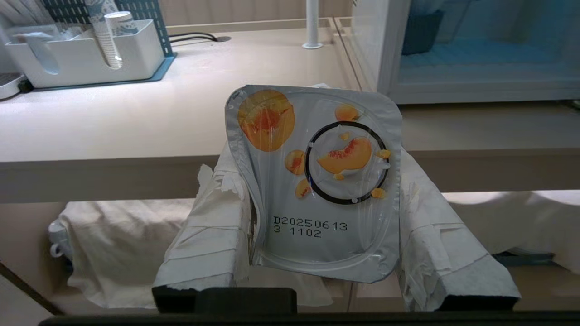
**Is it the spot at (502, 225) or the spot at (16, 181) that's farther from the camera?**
The spot at (502, 225).

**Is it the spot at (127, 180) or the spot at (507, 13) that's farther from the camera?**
The spot at (507, 13).

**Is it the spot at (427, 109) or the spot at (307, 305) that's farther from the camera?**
The spot at (307, 305).

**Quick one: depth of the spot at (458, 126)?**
48.7 cm.

